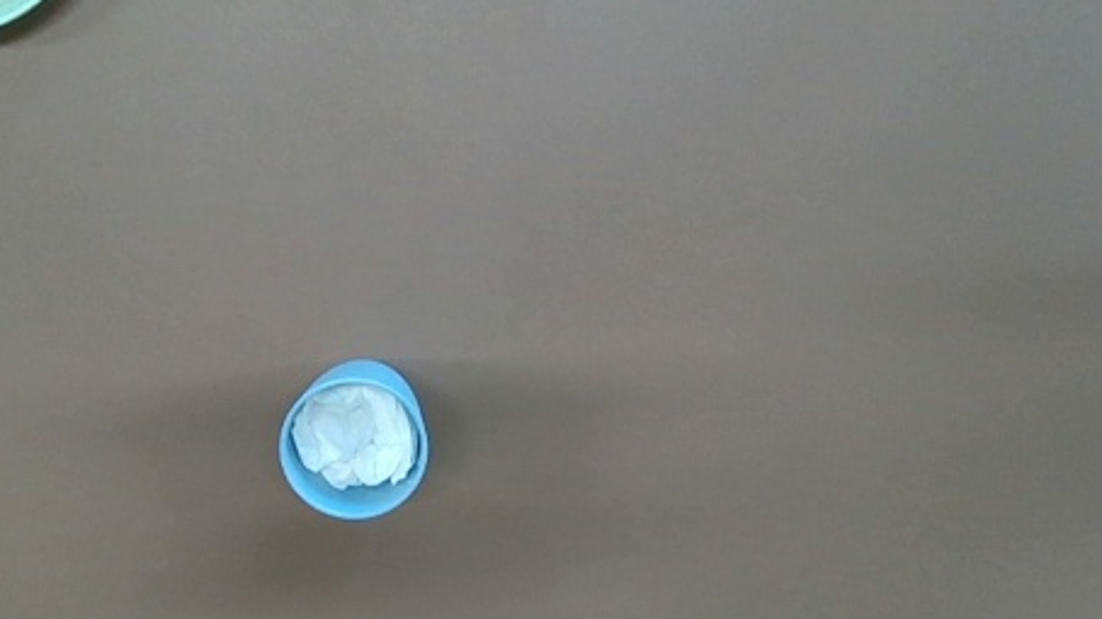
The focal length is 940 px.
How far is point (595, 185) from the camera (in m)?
0.571
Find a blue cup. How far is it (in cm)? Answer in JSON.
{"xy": [338, 501], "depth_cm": 51.9}
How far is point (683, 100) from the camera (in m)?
0.560
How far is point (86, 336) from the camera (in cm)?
59.2
